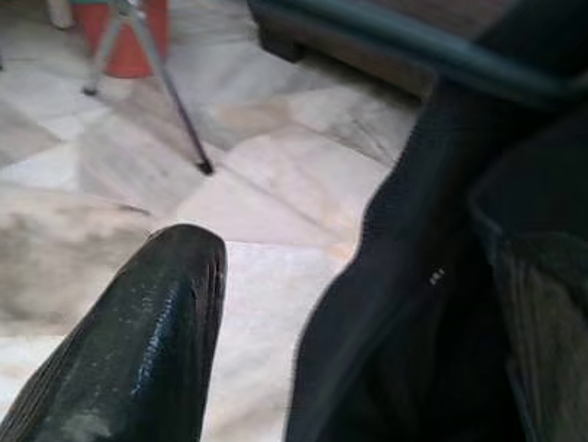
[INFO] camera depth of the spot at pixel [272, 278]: 102.3 centimeters
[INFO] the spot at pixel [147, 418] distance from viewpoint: 6.3 centimeters
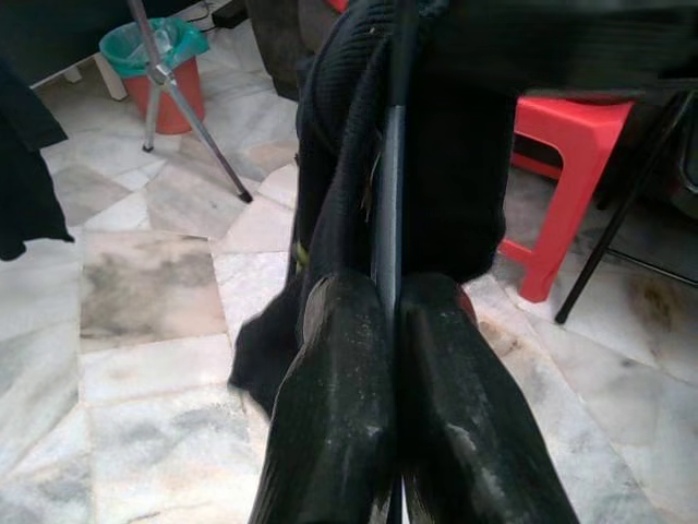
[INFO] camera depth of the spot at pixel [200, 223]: 107.9 centimeters
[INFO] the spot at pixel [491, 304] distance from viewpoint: 101.7 centimeters
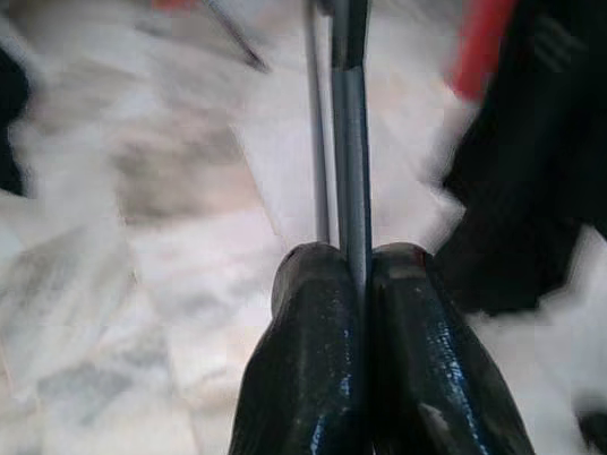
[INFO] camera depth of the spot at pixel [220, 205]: 94.4 centimeters
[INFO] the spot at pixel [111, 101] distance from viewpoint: 113.8 centimeters
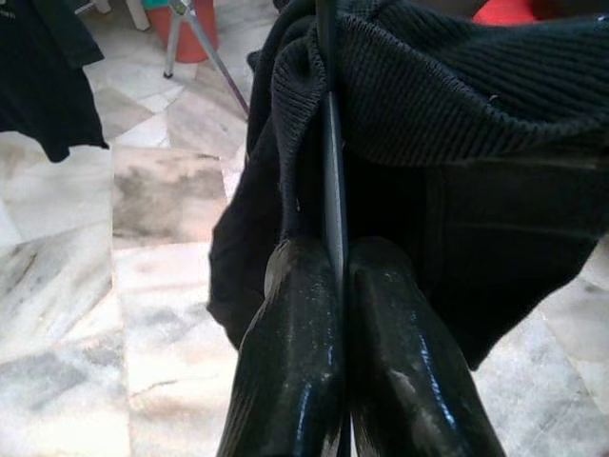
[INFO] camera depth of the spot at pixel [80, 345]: 79.2 centimeters
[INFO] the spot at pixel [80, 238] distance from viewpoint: 92.1 centimeters
